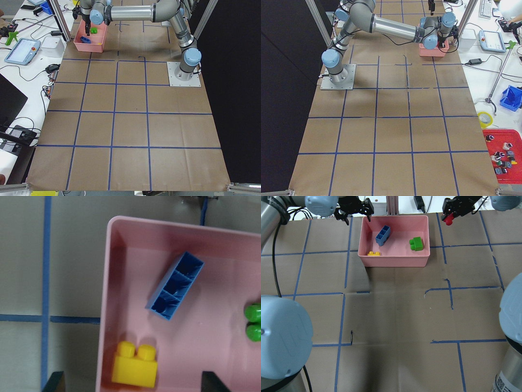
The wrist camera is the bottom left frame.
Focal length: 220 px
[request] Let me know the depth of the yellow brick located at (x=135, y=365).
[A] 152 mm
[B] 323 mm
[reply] [B] 323 mm
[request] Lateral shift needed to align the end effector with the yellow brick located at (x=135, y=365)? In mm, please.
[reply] Right 13 mm
